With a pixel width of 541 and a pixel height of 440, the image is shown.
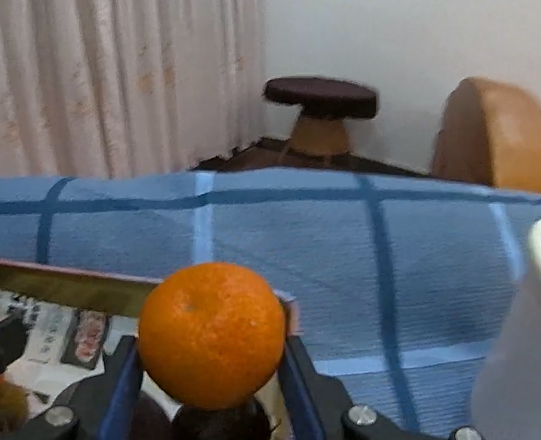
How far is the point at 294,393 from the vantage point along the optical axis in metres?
0.091

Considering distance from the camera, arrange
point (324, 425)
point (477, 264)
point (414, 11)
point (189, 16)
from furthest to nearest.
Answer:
point (414, 11) → point (189, 16) → point (477, 264) → point (324, 425)

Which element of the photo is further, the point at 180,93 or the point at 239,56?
the point at 239,56

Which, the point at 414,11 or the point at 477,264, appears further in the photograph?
the point at 414,11

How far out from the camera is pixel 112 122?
1.313 metres

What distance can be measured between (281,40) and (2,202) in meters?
2.364

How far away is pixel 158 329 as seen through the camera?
96 millimetres

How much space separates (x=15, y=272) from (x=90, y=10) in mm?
1311

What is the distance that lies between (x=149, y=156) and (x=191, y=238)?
1530 mm

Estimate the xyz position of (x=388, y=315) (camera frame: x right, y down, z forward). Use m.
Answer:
(0.069, 0.052, 0.199)

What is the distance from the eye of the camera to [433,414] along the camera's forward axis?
0.158m

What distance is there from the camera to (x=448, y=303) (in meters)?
0.201

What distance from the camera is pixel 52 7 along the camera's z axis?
93.6 centimetres

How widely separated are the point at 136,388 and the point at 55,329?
0.394 feet

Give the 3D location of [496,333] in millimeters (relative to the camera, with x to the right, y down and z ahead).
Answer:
(146, 66, 194)

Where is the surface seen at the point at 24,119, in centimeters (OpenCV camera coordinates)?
(-80.1, -36.1, 100.7)

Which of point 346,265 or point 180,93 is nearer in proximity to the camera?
point 346,265

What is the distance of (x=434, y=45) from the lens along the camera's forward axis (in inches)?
74.52

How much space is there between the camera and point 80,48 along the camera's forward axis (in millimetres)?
1062

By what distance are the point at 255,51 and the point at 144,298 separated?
2.320 metres

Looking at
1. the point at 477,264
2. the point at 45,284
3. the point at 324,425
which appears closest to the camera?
the point at 324,425

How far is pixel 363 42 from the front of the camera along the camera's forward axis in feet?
6.797

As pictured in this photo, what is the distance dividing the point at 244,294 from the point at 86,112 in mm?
1308
